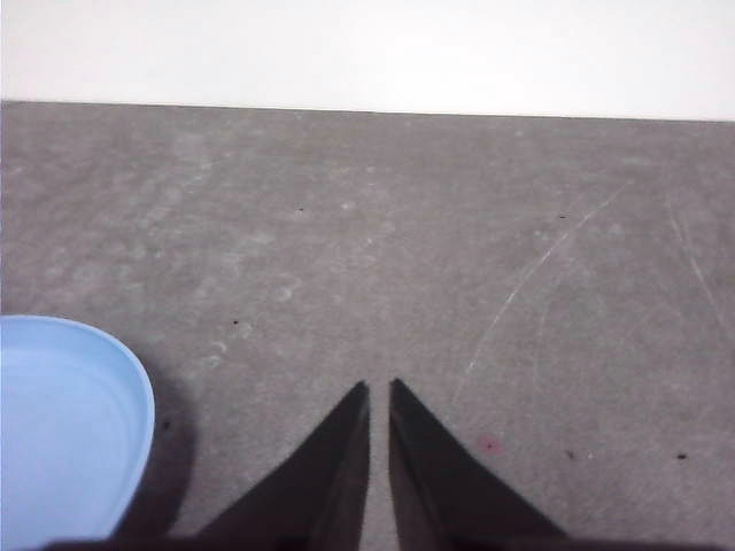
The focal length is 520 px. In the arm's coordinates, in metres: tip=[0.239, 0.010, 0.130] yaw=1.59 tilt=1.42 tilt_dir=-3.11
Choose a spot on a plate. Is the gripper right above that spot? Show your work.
Plate: pixel (77, 395)
Where the gripper would land: below the picture
Gap right in the picture: about -0.157 m
Gap up in the picture: about 0.105 m
Picture right, in the arm's axes = (cos(yaw), sin(yaw)) = (cos(1.59), sin(1.59)) = (-0.019, 1.000)
Picture up, in the arm's axes = (-sin(yaw), cos(yaw)) = (-1.000, -0.019)
Move = gap right * picture right + gap up * picture up = -0.157 * (-0.019, 1.000) + 0.105 * (-1.000, -0.019) = (-0.102, -0.159) m
New position = tip + move = (0.239, 0.010) + (-0.102, -0.159) = (0.137, -0.149) m
Distance to move = sqrt((-0.102)^2 + (-0.159)^2) = 0.189 m
Lined up (within 0.02 m)? 0.189 >= 0.02, so no
